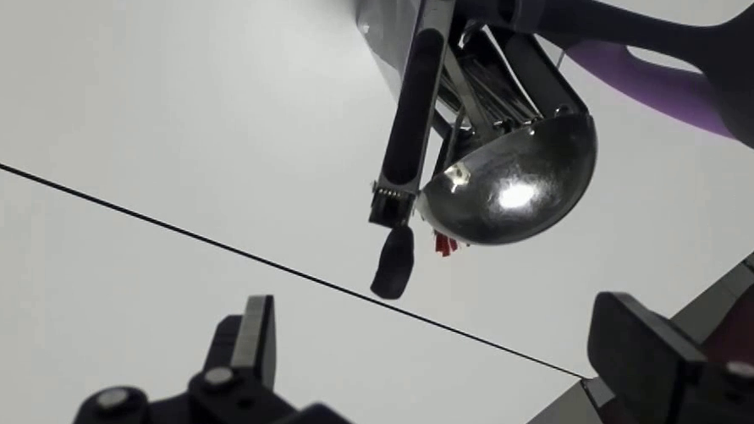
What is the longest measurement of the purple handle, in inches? The length of the purple handle is about 3.7 inches.
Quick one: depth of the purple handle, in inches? The range from the camera to the purple handle is 12.4 inches.
